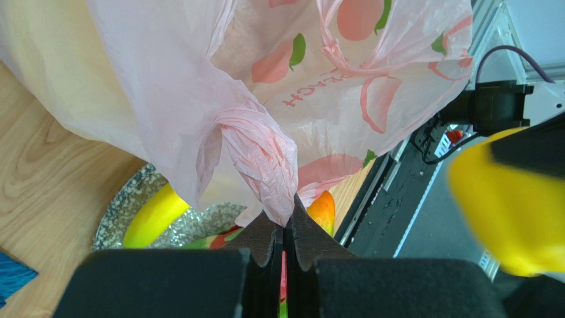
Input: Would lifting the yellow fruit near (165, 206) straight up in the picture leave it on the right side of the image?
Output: no
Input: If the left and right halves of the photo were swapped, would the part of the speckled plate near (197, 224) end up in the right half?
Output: yes
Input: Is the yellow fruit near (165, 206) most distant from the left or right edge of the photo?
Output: right
